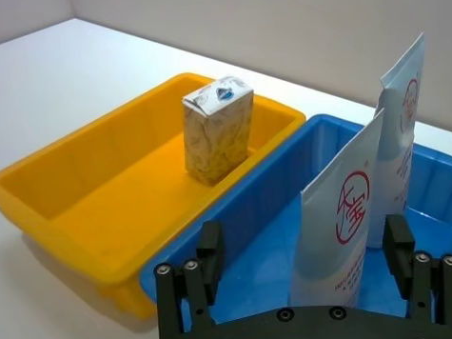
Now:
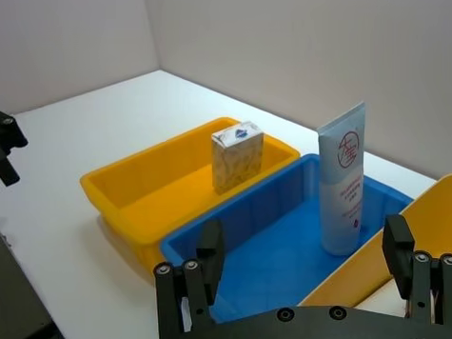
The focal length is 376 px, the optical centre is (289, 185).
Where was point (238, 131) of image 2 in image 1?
[220, 91]
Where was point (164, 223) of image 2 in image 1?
[126, 230]
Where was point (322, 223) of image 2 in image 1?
hidden
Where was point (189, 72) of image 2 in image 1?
[118, 21]
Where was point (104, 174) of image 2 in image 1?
[22, 172]
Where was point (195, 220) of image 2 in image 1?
[185, 231]
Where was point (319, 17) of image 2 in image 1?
out of view
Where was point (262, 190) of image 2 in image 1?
[268, 173]
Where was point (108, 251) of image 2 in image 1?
[50, 284]
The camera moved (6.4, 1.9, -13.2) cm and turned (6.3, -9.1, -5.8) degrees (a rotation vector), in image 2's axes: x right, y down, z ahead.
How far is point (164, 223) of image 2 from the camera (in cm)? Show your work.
Same point in image 1: (126, 230)
Lens distortion: small
Corrected for the turn = (126, 230) rotated by (-6.3, 9.1, 5.8) degrees = (185, 256)
Parallax in y = 256 − 223 = 33 px
Pixels from centre = 256 − 185 = 71 px
Depth = (focal length × move down − pixels from centre × move ahead) ÷ parallax = (376 × 1.9 − 71 × (-13.2)) ÷ 33 = (714.4 − (-937.2)) ÷ 33 = 1651.6 ÷ 33 = 50.0 cm
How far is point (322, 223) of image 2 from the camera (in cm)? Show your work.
Same point in image 1: hidden, so can't triangulate
Estimated depth ≈ 41.5 cm
